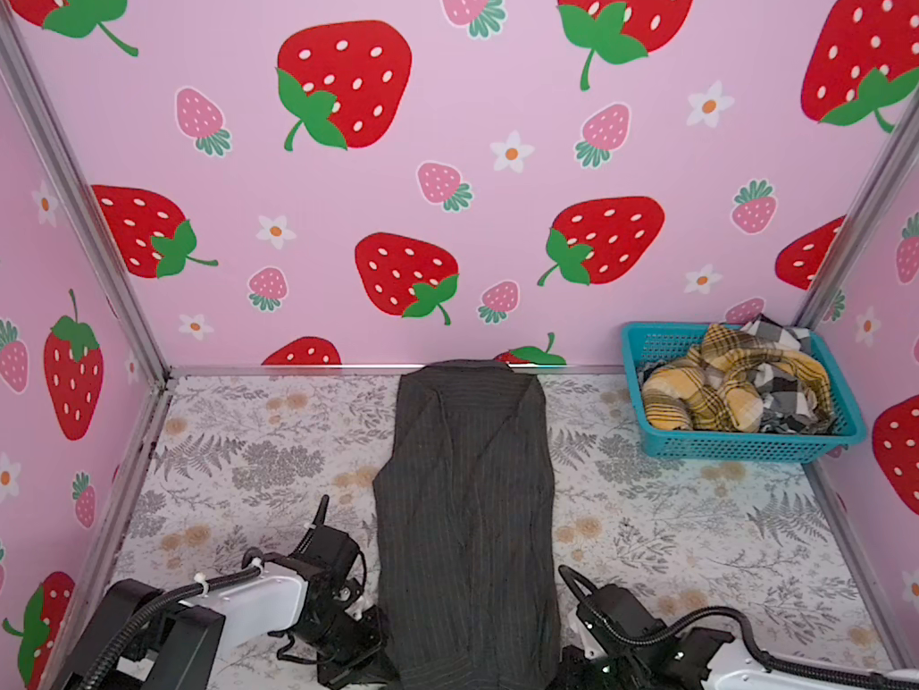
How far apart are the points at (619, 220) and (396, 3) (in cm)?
45.4
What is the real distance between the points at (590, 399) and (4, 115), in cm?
98.0
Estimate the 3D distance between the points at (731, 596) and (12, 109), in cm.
119.2
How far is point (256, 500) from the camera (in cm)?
105.6
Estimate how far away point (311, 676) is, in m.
0.87
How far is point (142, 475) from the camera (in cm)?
109.7
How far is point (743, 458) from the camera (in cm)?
108.3
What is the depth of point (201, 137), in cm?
93.2
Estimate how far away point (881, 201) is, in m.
0.97
